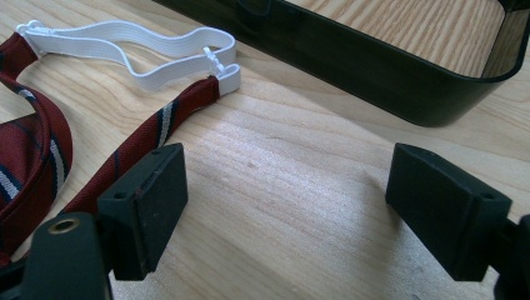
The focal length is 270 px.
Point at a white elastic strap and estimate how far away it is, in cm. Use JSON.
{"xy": [86, 41], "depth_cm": 13.0}
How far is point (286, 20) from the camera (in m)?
0.113
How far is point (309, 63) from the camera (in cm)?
12.4
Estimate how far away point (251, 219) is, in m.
0.099
